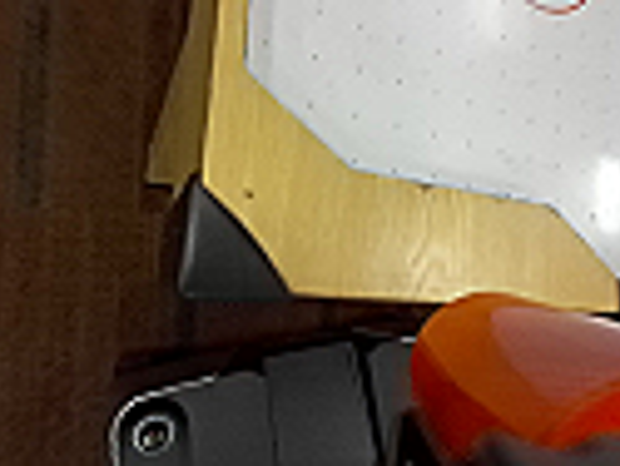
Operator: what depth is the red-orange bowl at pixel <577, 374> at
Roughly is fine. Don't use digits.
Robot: nine centimetres
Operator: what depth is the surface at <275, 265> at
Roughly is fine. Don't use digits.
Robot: twenty centimetres
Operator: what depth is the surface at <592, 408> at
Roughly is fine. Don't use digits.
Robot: eight centimetres
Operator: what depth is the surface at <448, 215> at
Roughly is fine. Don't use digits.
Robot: twenty-three centimetres
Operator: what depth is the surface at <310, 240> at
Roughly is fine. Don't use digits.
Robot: twenty-one centimetres
